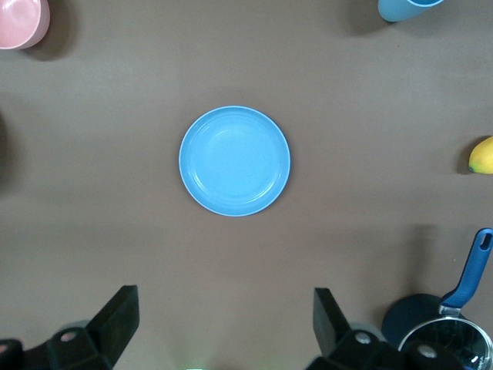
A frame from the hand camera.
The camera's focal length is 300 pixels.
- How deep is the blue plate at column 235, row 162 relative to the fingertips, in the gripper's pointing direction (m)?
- 0.396 m
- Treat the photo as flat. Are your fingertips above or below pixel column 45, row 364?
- above
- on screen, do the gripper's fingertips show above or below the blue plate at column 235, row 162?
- below
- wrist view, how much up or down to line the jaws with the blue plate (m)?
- up by 0.058 m
